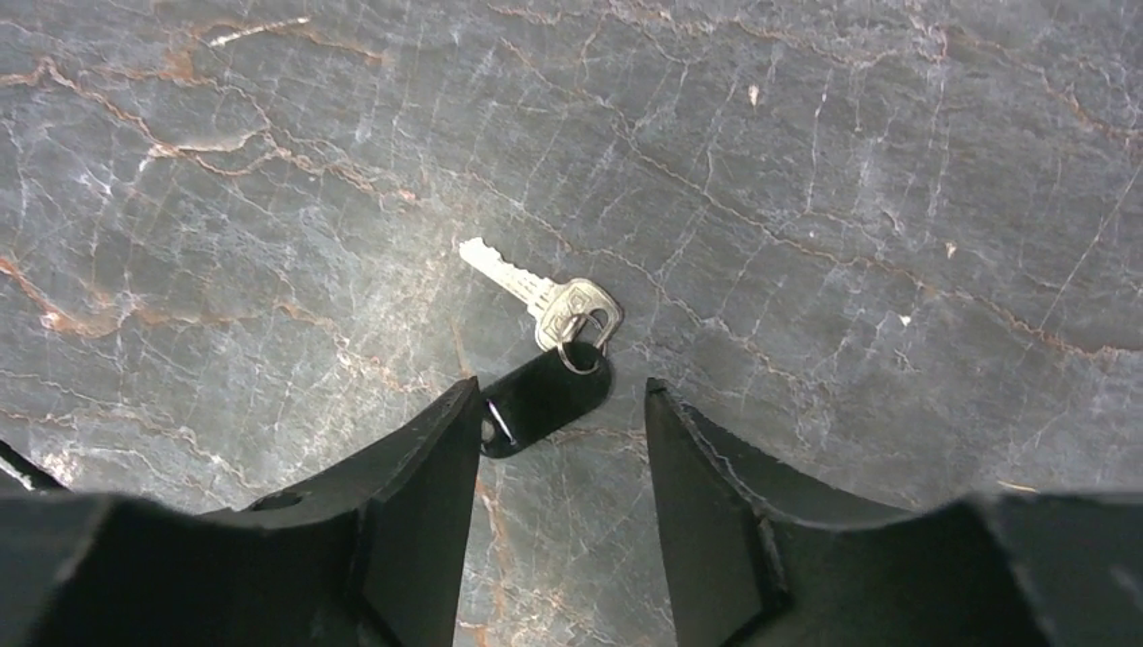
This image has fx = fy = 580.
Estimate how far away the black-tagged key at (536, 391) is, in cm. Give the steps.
Real size ≈ 2.1 cm
Edge pixels: (522, 366), (557, 428)
Size in pixels = √((557 − 522)² + (428 − 366)²) = 71 px
Depth = focal length × real size ÷ size in pixels = 580 × 2.1 ÷ 71 = 17.2 cm
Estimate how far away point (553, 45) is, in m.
0.176
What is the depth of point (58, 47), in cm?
18.9
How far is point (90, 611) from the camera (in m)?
0.031
